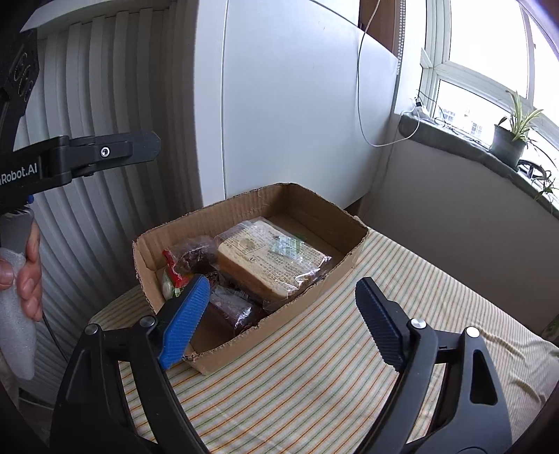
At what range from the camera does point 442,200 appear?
560 millimetres

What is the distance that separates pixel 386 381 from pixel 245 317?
0.541ft

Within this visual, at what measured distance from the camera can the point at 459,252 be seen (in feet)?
1.809

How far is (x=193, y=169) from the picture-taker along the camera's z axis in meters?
0.247

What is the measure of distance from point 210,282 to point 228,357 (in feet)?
0.275

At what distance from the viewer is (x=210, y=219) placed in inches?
11.05

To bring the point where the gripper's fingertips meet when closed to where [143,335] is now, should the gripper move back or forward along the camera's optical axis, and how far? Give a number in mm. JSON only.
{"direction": "back", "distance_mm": 71}

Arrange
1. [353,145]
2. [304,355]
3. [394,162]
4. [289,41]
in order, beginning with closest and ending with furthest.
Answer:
[304,355] → [289,41] → [353,145] → [394,162]

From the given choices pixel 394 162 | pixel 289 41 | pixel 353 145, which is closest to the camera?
pixel 289 41

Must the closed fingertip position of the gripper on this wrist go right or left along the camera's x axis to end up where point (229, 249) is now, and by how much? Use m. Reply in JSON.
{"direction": "left", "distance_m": 0.057}

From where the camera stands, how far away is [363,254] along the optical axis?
31.3 cm

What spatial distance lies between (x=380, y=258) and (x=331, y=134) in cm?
26.6

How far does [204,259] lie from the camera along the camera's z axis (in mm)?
240

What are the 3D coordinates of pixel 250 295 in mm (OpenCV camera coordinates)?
(-30, 74, 203)

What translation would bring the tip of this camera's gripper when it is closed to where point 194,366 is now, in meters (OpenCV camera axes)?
(-0.071, 0.082, 0.006)

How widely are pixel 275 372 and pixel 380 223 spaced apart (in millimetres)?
742

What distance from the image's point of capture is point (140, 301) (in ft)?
0.708

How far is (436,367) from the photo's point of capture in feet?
0.521

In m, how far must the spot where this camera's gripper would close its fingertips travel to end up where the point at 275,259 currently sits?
0.092

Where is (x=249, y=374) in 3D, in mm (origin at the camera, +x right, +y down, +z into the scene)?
(-30, 147, 165)

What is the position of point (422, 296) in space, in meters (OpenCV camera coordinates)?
(0.204, 0.108, 0.245)

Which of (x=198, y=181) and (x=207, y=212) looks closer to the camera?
(x=198, y=181)

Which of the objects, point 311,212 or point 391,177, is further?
point 391,177

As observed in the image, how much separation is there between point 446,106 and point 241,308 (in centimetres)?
151.8

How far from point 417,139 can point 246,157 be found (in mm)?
584

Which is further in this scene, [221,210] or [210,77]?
[221,210]

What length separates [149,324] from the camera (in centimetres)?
6.4
